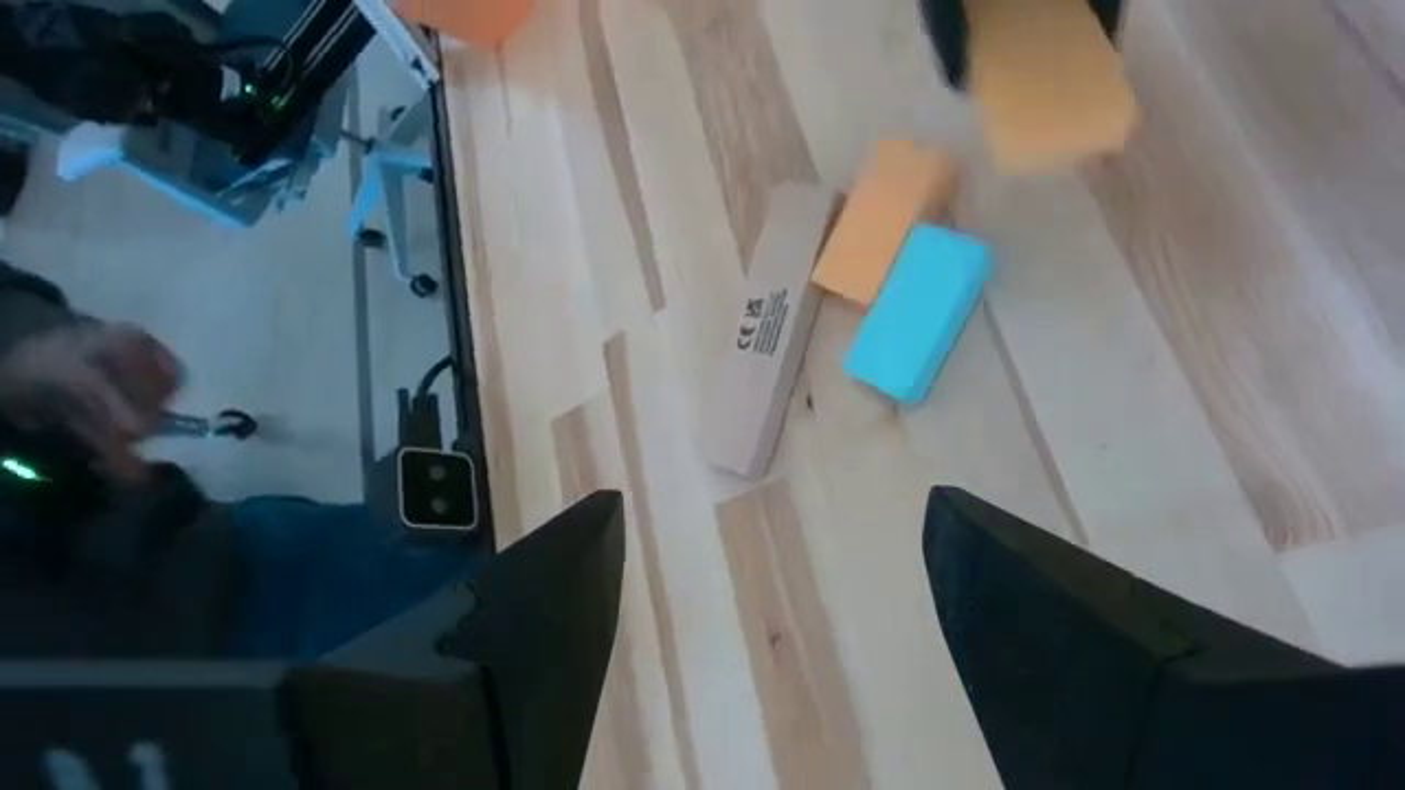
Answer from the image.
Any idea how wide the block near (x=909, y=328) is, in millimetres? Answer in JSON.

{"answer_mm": 31}

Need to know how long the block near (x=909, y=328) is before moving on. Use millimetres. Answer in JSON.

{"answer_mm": 61}

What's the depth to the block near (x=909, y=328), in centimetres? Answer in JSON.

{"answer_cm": 25.4}

